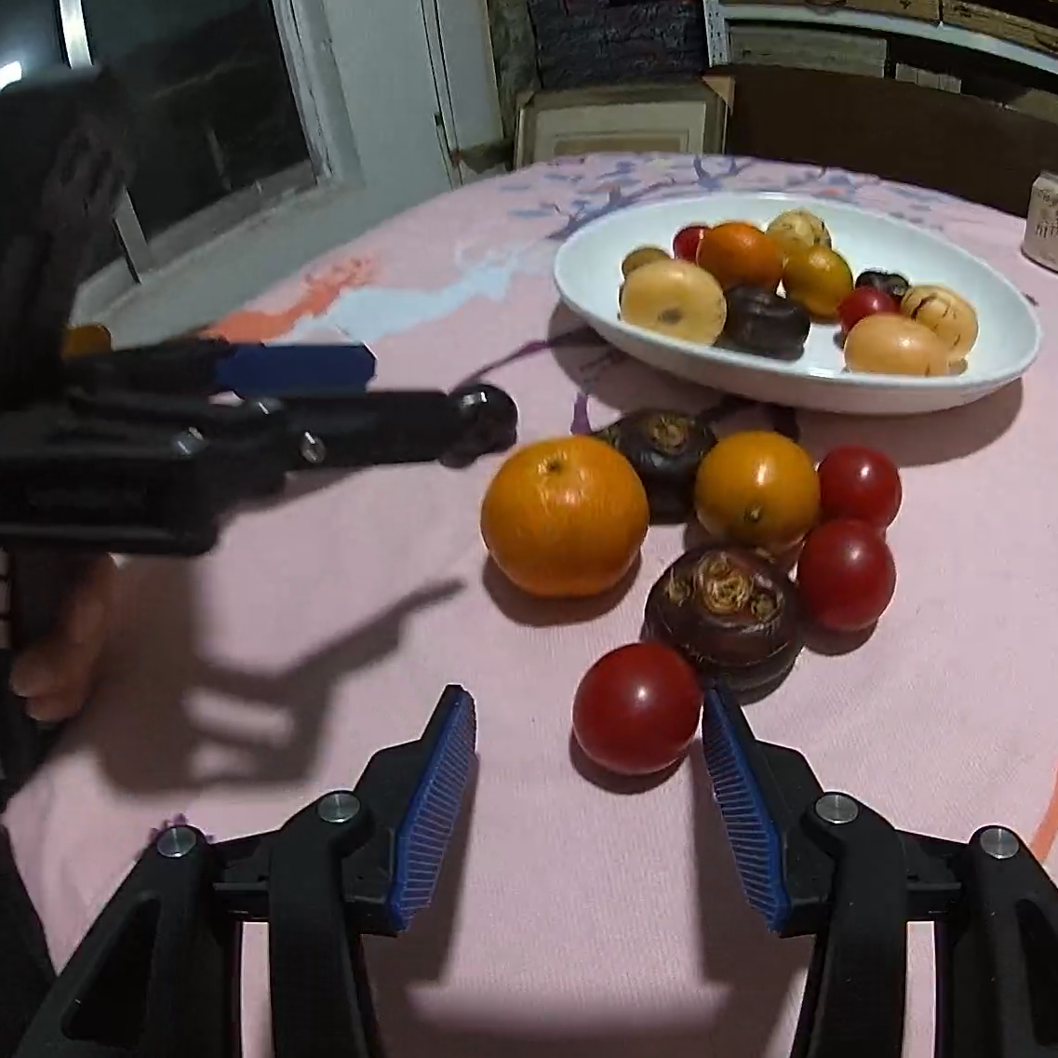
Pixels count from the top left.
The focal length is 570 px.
For my depth test, please say which of the cherry tomato near (636, 711) and the white oval plate is the farther object. Answer: the white oval plate
Estimate the orange fruit near (564, 518)'s real width, not how big it looks in the image. Spell it out. Answer: two inches
